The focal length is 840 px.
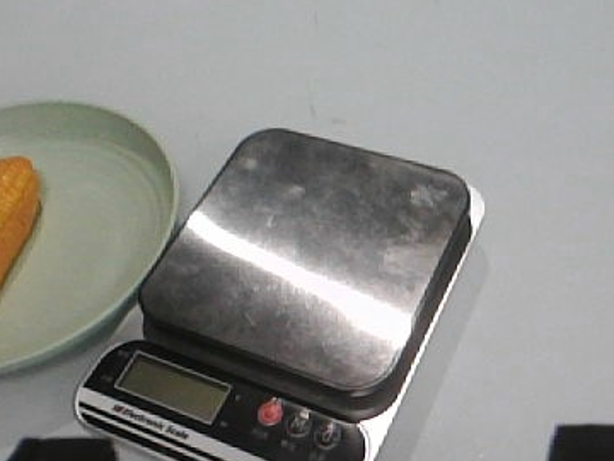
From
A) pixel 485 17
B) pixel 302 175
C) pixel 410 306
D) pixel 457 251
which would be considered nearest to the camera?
pixel 410 306

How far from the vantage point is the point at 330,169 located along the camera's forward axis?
1.508ft

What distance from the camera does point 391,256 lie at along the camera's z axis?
0.415 meters

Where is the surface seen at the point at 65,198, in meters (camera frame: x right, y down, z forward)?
(-0.147, -0.019, 0.514)

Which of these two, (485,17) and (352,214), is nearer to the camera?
(352,214)

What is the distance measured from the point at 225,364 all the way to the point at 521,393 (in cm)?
14.3

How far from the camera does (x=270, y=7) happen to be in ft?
2.086

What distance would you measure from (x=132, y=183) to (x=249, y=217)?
0.347 ft

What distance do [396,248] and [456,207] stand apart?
0.040 metres

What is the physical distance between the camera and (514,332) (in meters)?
0.425

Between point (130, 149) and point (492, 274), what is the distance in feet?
0.767

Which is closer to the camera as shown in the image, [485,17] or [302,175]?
[302,175]

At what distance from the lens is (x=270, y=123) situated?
0.550 m

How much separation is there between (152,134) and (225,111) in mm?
72

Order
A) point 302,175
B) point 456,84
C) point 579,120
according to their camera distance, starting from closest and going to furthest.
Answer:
1. point 302,175
2. point 579,120
3. point 456,84

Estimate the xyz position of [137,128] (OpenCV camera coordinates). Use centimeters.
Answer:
(-10.3, -6.1, 51.5)

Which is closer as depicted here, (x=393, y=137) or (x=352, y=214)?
(x=352, y=214)

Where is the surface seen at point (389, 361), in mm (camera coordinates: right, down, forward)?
(37, 59, 376)

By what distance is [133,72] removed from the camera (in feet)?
1.975

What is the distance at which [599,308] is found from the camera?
0.431 m

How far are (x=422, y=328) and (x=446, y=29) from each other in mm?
278

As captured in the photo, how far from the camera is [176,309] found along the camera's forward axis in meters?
0.409

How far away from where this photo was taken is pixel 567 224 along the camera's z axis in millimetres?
468
